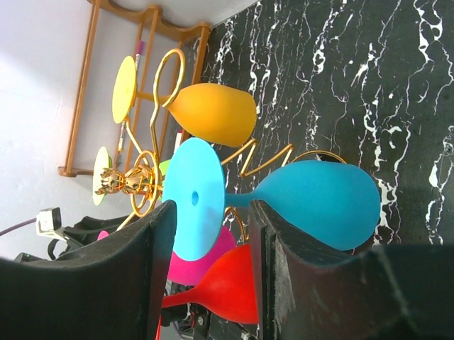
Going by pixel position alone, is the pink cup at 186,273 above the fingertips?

No.

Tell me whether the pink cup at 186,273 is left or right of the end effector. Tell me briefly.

With the gripper as reference, the pink cup at 186,273 sits to the left.

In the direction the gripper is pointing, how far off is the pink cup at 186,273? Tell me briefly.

The axial distance from the jaws to the pink cup at 186,273 is 1.8 inches.

